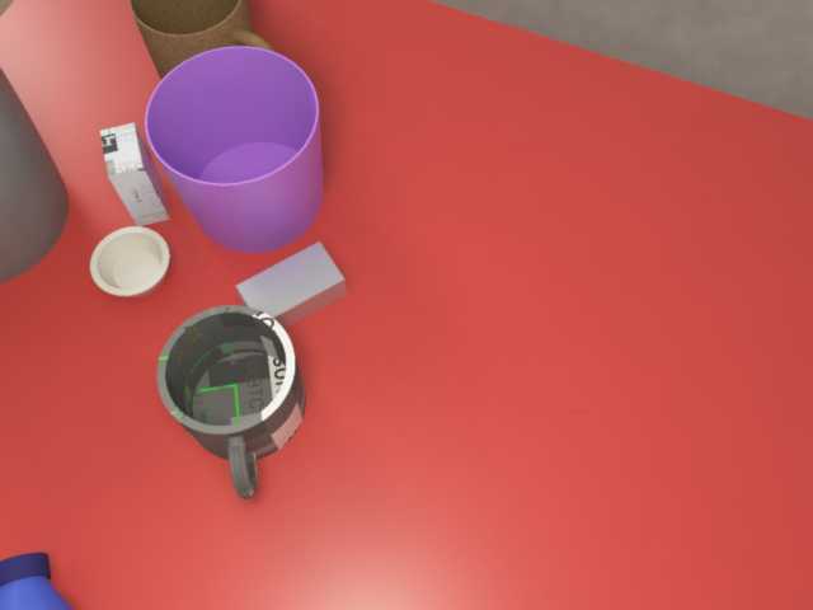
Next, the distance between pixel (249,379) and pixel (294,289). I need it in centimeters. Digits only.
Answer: 6.7
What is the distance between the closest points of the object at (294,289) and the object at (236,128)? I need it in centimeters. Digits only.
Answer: 2.1
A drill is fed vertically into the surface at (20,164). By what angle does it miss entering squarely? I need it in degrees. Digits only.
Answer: 88
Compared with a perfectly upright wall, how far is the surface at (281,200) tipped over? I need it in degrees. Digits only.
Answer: 4
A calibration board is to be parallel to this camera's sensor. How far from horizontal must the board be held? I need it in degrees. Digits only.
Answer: 25
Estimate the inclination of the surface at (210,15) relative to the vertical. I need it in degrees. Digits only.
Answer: 1
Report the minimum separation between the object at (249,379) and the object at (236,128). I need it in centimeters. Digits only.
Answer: 6.8
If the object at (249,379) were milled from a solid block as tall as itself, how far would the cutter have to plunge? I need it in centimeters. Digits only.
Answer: 6.3
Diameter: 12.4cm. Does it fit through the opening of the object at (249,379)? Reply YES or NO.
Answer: NO.
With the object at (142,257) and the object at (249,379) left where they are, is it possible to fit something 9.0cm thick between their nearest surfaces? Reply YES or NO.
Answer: NO.
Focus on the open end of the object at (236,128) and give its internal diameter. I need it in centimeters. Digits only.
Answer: 10.8
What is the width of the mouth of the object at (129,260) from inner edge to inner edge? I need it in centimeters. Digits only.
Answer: 4.5
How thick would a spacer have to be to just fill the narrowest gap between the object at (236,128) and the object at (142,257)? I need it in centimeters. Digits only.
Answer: 2.6
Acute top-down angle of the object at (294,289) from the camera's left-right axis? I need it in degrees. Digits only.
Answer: 32
